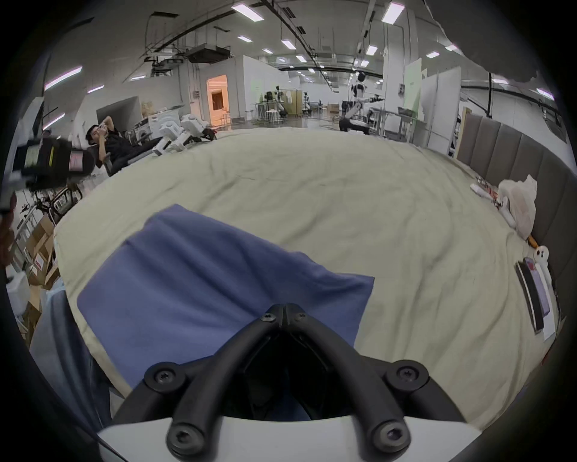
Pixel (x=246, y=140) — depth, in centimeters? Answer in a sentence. In camera coordinates, pixel (x=246, y=140) has a depth of 61.0 centimeters.
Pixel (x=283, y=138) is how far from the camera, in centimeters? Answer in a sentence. From the lens, pixel (x=283, y=138) is about 61.9 centimeters away.
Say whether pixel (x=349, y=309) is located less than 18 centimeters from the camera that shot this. yes
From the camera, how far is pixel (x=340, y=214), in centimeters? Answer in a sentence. In this image, the depth of pixel (x=340, y=214) is roughly 22.3 centimeters.
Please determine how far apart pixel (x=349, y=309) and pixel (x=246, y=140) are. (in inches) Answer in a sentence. Between pixel (x=349, y=309) and pixel (x=246, y=140), the distance is 26.9 inches.
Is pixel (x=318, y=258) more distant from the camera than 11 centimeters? yes
